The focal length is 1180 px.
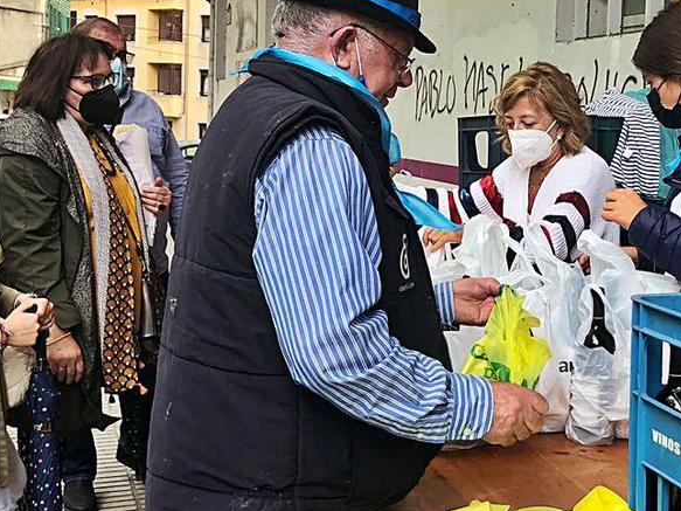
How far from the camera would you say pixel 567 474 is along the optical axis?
2.51 m

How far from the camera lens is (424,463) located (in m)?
2.18

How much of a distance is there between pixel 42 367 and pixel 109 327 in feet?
0.96

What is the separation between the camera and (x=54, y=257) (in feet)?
13.0

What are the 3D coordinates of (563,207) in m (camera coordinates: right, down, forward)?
(0.74, -0.16, 3.87)

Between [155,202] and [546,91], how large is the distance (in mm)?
1605

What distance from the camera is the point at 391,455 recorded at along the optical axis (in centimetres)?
211

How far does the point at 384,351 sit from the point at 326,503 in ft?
1.05

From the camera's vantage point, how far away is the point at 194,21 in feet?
186

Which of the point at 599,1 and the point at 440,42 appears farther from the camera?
the point at 440,42

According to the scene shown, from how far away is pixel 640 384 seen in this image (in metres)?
2.02

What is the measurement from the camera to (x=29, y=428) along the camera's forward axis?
12.8 ft

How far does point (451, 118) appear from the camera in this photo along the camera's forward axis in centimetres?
969

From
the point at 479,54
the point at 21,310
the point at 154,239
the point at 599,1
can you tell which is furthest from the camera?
the point at 479,54

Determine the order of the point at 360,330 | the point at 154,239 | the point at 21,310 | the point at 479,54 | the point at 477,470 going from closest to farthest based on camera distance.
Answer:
1. the point at 360,330
2. the point at 477,470
3. the point at 21,310
4. the point at 154,239
5. the point at 479,54

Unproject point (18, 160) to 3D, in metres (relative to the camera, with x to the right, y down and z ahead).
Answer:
(-1.03, -0.30, 3.94)

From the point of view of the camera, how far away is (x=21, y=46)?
35.7m

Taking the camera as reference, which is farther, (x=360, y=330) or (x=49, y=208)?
(x=49, y=208)

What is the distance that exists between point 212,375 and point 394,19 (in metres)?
0.70

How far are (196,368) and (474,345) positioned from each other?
0.95 metres

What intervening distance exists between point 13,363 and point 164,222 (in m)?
1.25

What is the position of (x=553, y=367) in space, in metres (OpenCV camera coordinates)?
(0.50, 0.26, 2.75)

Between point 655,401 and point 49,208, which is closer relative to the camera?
point 655,401
